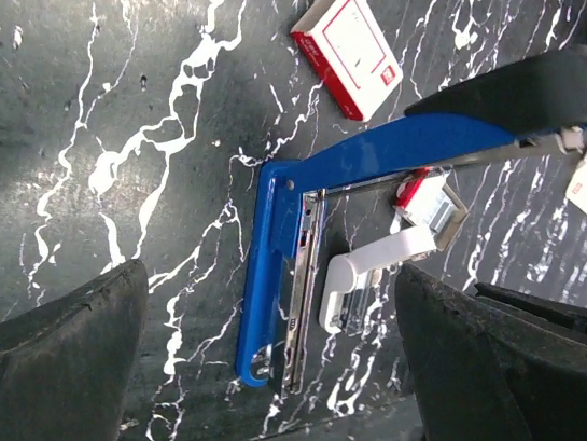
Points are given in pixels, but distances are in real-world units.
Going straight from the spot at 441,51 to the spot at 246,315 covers 0.217 m.
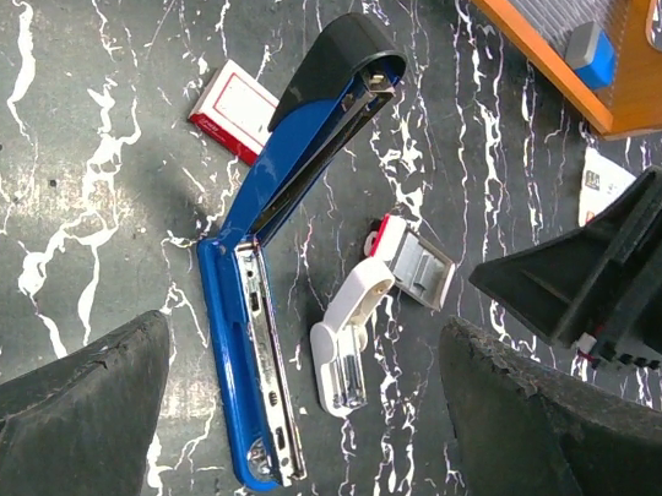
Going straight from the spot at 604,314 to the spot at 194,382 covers 0.220 m.
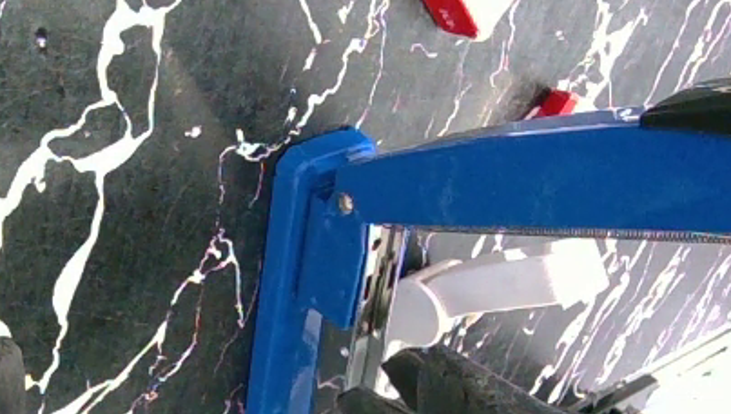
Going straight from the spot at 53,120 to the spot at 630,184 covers 0.114 m.
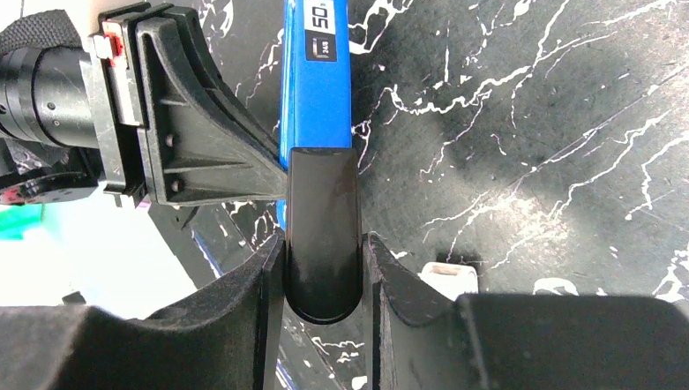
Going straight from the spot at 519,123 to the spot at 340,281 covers 0.135 m.
